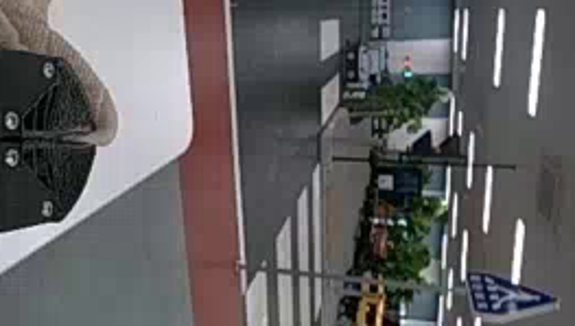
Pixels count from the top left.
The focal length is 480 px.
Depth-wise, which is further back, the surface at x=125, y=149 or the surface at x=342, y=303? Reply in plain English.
Measured from the camera, the farther of the surface at x=125, y=149 and the surface at x=342, y=303 is the surface at x=342, y=303.
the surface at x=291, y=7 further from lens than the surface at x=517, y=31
No
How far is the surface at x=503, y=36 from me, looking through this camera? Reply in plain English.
From the lens, the surface at x=503, y=36 is about 7.9 m away.
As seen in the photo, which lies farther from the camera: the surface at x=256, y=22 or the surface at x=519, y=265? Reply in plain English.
When the surface at x=256, y=22 and the surface at x=519, y=265 are compared by camera distance, the farther is the surface at x=519, y=265.
